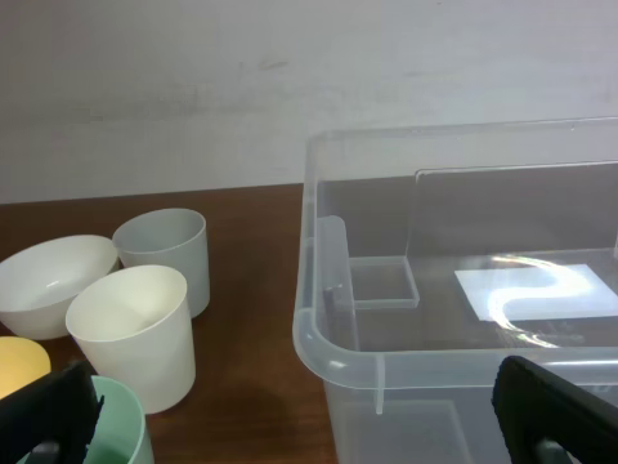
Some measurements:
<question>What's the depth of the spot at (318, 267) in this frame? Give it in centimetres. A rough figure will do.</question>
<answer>15 centimetres</answer>
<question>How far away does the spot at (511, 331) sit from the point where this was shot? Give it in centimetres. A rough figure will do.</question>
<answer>33 centimetres</answer>
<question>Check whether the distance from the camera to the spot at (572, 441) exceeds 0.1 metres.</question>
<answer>no</answer>
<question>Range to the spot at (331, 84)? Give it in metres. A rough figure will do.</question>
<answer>0.57 metres</answer>
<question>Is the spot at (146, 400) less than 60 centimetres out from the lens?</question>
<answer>yes</answer>
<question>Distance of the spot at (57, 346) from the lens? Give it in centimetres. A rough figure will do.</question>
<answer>35 centimetres</answer>
